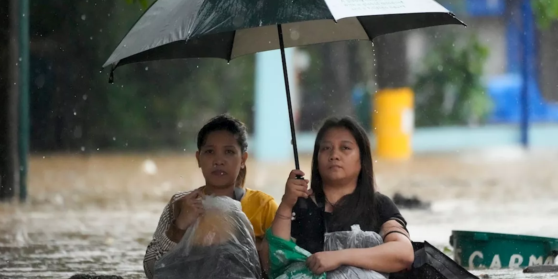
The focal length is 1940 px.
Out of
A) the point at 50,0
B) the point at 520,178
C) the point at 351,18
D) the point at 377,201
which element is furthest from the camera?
the point at 50,0

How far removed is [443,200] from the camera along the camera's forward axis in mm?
22433

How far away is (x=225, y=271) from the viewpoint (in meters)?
8.51

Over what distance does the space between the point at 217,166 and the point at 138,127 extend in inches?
1490

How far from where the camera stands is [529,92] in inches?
1783

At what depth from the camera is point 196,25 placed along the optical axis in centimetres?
824

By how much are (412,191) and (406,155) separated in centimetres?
1348

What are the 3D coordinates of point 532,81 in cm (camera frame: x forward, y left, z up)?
(4648, -609, 139)

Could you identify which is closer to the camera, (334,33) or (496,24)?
(334,33)

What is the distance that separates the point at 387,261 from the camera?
26.7 feet

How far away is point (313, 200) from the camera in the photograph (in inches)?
338

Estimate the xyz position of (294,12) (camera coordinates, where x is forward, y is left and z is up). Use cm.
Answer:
(808, -6, 53)

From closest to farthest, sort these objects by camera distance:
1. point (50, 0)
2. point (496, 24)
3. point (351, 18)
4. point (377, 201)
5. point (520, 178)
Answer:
point (377, 201), point (351, 18), point (520, 178), point (50, 0), point (496, 24)

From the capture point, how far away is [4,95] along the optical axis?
22.4 m

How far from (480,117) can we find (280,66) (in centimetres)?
1296

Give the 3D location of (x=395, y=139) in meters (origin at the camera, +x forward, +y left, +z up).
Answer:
(37.77, -2.27, -0.01)

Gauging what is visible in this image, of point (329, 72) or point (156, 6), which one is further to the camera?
point (329, 72)

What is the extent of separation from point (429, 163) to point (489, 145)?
9011 millimetres

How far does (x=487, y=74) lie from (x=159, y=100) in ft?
27.3

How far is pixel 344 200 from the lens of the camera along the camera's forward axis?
858 cm

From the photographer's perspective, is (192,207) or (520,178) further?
(520,178)

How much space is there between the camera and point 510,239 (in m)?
11.6

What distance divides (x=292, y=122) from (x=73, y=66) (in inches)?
1417
